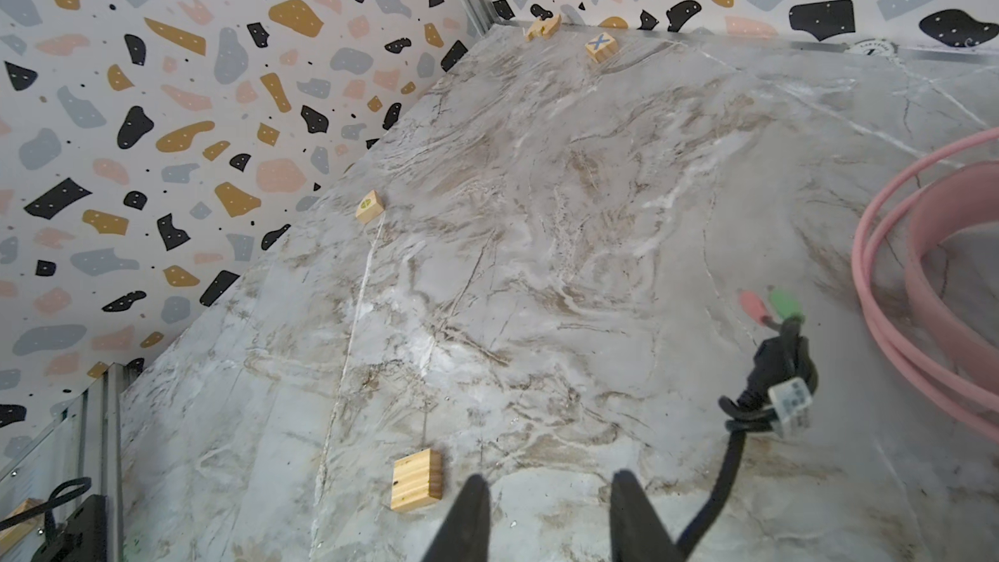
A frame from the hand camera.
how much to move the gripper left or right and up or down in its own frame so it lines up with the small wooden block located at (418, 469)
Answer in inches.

It's 3.5 inches left and 6.7 inches down.

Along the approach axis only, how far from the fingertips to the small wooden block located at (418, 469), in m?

About 0.138 metres, forward only.

